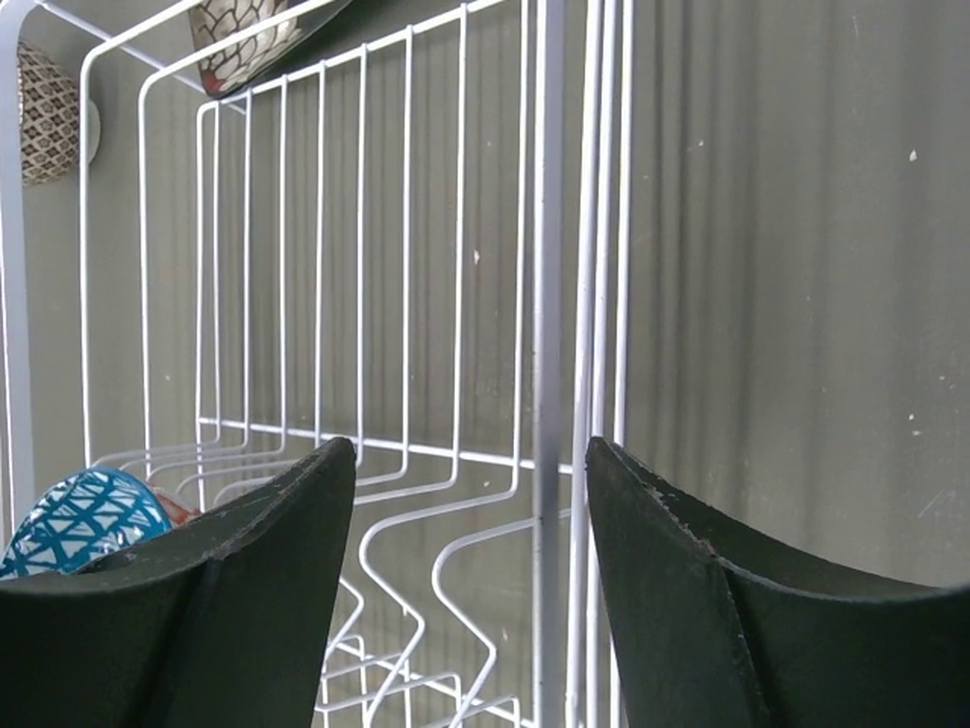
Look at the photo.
distance camera to the dish rack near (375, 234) (m): 0.312
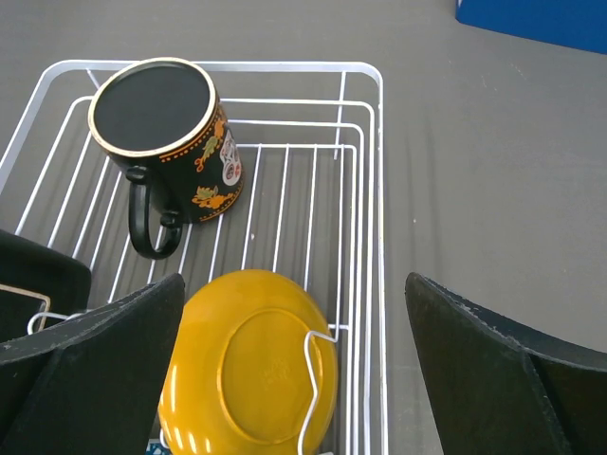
distance camera to the yellow plate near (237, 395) (m): 0.230
